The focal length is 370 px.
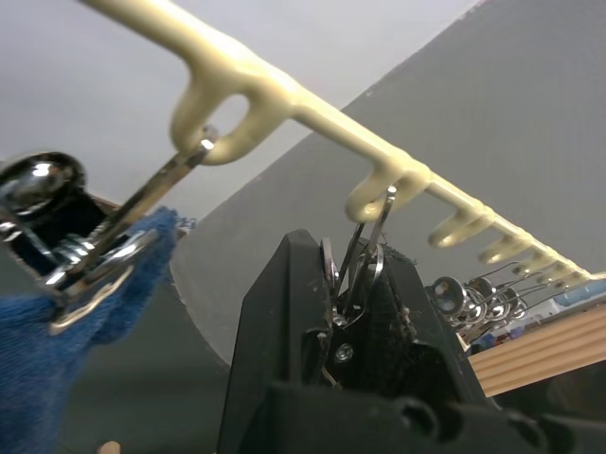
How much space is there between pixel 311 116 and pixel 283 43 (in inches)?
29.07

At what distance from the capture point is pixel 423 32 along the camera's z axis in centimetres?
81.4

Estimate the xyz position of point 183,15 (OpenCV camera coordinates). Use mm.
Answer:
(-23, -41, 70)

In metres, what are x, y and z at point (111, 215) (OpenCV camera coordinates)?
(-0.044, -0.003, 0.083)

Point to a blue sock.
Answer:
[47, 364]

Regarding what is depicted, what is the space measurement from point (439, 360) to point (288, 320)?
2.7 cm

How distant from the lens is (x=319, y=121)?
0.266 ft

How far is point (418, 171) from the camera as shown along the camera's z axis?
94mm

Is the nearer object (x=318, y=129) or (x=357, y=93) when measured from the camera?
(x=318, y=129)

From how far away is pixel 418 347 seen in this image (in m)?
0.064

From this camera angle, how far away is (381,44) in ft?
2.656

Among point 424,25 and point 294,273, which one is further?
point 424,25

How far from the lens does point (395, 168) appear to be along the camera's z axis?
3.55 inches

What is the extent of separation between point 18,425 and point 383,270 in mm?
102

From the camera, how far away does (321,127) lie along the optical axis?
0.082m

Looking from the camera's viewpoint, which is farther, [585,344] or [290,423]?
[585,344]

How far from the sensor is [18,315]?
8.1 centimetres

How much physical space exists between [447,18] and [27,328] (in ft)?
3.063
